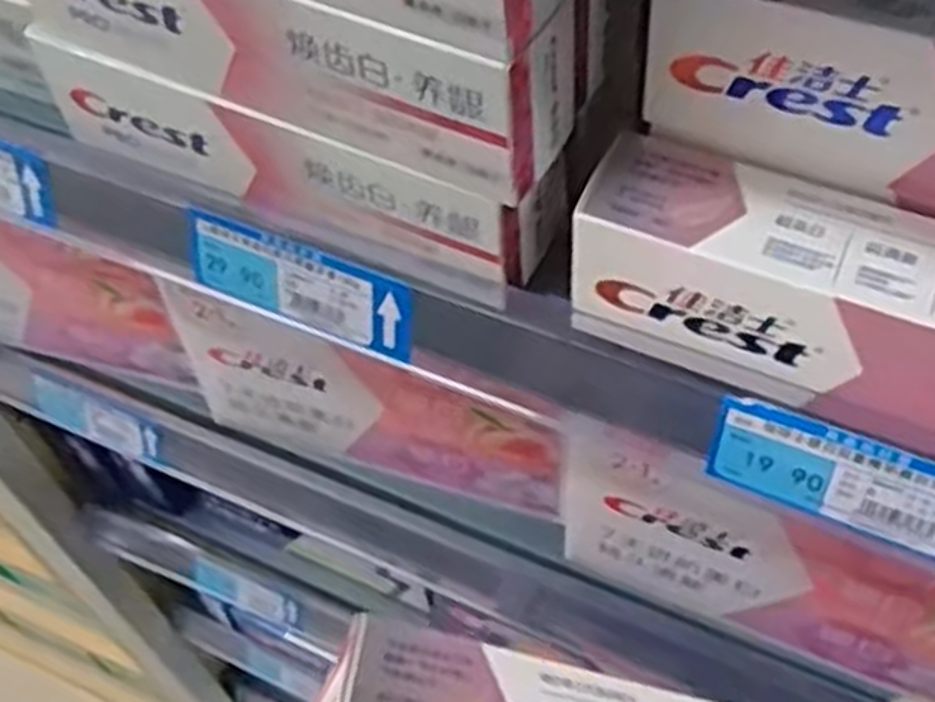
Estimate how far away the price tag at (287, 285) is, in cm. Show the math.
Edges: (190, 243), (411, 326)
True span ~ 9.3 cm
Span in the image = sqrt((411 - 190)**2 + (326 - 243)**2) = 236 px
Focal length ~ 1060 px
Depth = focal length * true span / span in the image = 1060 * 9.3 / 236 = 41.8 cm
